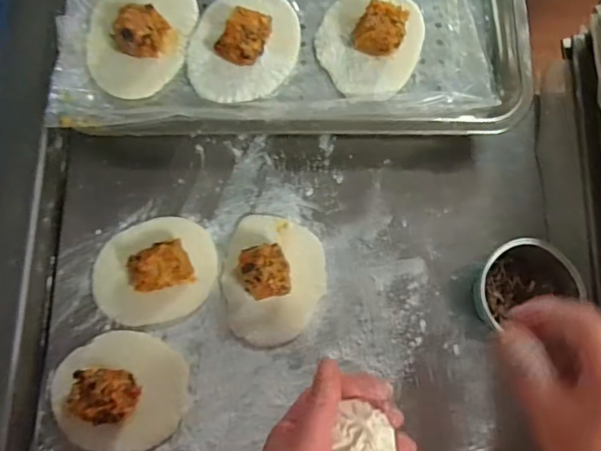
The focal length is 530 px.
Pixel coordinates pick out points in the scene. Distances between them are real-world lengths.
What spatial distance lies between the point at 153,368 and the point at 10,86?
0.261 m

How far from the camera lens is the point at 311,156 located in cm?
47.1

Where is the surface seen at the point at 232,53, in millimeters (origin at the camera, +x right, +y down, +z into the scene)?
(-55, -139, 422)

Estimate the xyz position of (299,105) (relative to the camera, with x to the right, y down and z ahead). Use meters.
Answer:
(-0.001, -0.097, 0.423)

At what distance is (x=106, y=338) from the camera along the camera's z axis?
427 mm

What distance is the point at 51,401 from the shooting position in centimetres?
41.3

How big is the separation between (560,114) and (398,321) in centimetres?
23.9

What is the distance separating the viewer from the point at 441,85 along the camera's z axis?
17.55 inches

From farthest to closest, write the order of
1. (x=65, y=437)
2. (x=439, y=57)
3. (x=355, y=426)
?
(x=439, y=57)
(x=65, y=437)
(x=355, y=426)

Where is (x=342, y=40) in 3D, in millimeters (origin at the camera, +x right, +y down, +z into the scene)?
(36, -158, 448)

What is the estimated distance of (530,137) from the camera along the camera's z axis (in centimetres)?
48.6

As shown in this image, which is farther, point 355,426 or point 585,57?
point 585,57

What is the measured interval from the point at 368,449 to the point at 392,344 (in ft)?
0.434

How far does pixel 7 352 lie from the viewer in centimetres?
38.4

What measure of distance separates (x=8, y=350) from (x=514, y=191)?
43.0 centimetres

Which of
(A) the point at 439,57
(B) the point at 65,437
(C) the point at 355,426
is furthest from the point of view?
(A) the point at 439,57

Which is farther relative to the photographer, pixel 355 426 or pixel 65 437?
pixel 65 437

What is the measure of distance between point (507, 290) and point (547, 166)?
4.92 inches

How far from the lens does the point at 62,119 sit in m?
0.406

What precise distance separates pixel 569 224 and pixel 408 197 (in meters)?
0.137

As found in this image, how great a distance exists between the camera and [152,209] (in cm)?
45.5

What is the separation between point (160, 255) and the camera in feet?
1.352
